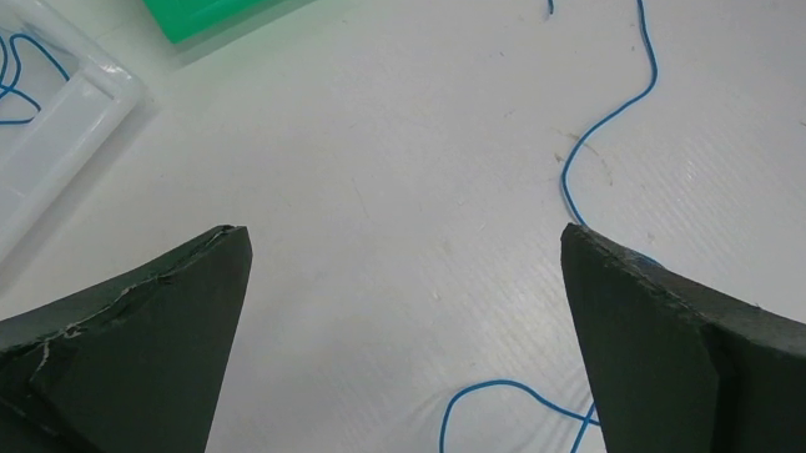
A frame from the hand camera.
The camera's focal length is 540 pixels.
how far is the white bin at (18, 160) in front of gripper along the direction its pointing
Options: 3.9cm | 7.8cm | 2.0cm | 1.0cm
7.8cm
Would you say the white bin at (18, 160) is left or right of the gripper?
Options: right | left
left
